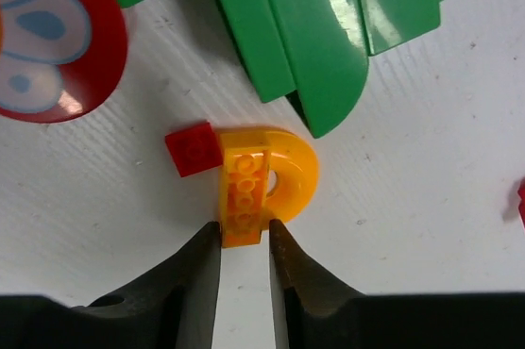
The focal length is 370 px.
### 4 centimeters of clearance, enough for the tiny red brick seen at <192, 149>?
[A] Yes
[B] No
A

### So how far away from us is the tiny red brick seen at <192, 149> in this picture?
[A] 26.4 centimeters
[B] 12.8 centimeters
B

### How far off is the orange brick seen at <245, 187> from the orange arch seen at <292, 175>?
1.9 centimeters

